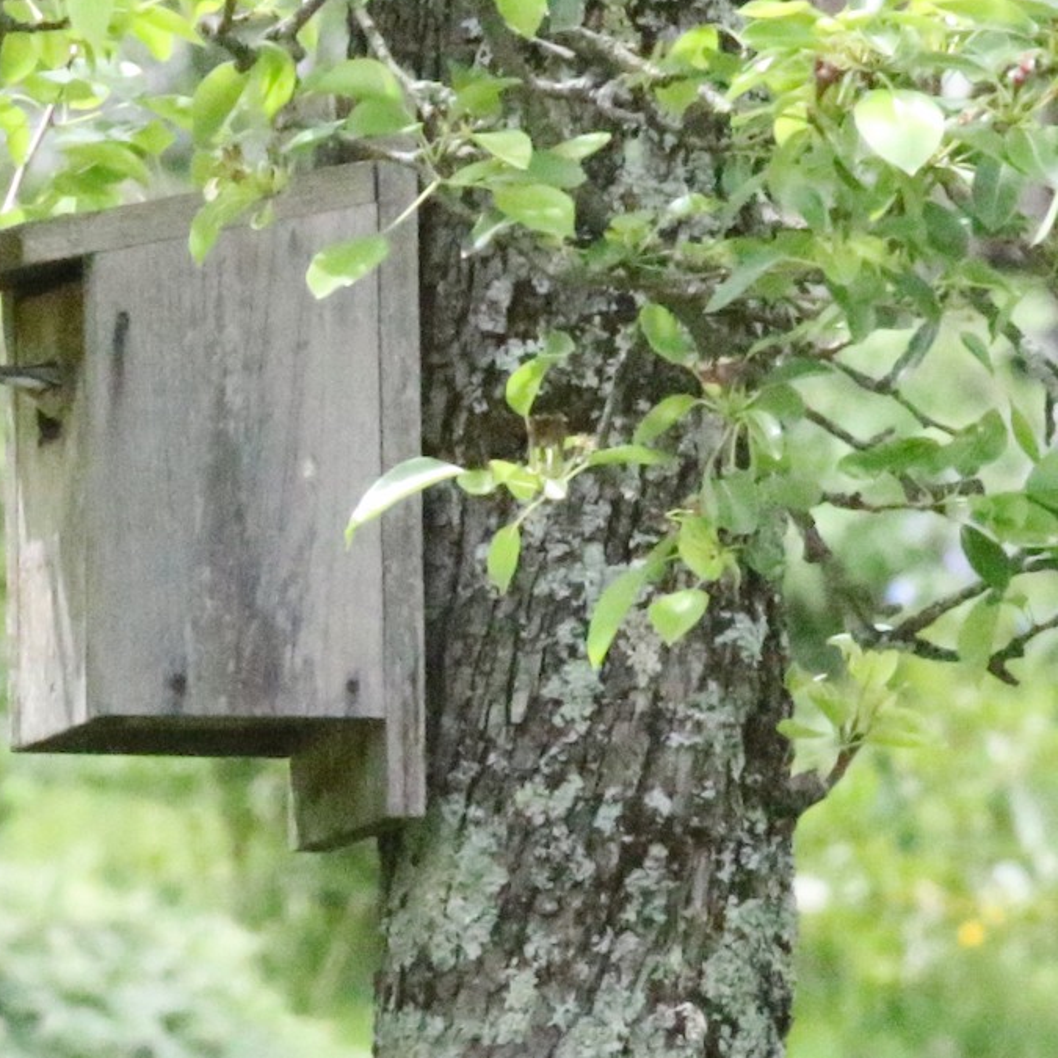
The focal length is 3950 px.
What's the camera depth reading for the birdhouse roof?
6.2 feet from the camera.
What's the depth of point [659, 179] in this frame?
Point [659, 179] sits about 6.0 feet away.
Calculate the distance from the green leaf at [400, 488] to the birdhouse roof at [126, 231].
Roughly 1.3 feet in a straight line.
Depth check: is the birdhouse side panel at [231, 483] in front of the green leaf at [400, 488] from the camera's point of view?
no
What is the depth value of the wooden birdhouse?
6.2 feet.
